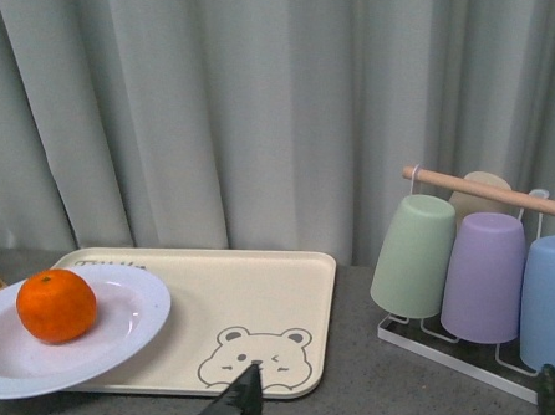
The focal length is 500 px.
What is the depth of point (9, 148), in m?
0.643
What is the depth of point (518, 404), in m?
0.464
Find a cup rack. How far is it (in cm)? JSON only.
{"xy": [497, 365], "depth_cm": 49.2}
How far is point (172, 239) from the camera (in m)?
0.697
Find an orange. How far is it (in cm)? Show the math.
Pixel: (55, 303)
Opposite edges: (39, 272), (73, 339)
Apparent size = sqrt((73 - 39)**2 + (339 - 272)**2) = 75 px
Physical size ~ 7.9 cm
Distance = focal length * physical size / apparent size = 500 * 7.9 / 75 = 52.7 cm
